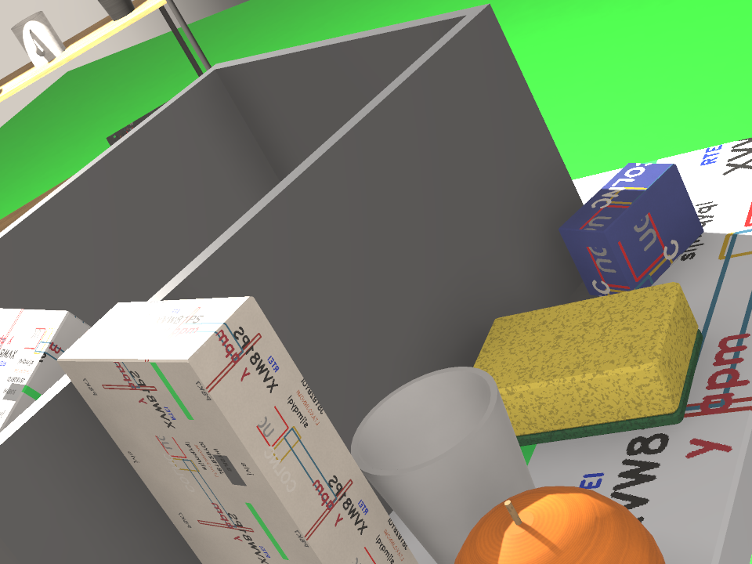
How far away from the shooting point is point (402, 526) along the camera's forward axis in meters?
0.626

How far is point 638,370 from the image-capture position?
1.902 ft

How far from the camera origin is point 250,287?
1.906ft

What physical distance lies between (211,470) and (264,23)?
200.27 inches

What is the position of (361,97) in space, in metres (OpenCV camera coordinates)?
(-0.009, -0.116, 0.792)

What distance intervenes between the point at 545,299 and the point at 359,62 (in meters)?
0.187

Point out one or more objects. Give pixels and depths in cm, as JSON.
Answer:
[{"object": "cup", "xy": [453, 476], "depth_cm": 50.3}]

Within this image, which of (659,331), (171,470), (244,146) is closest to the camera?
(171,470)

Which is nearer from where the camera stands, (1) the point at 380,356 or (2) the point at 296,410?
(2) the point at 296,410

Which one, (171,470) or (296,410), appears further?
(171,470)

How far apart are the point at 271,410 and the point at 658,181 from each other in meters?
0.315

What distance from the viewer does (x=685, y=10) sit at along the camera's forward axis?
320.3 centimetres

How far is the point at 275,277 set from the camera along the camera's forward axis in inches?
23.26

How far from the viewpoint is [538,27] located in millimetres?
3641

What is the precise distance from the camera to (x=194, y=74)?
5238 mm

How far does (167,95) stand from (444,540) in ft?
15.715

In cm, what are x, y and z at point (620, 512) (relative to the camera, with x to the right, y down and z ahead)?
(9.0, 8.5, 46.4)

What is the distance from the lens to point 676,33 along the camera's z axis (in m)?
3.105
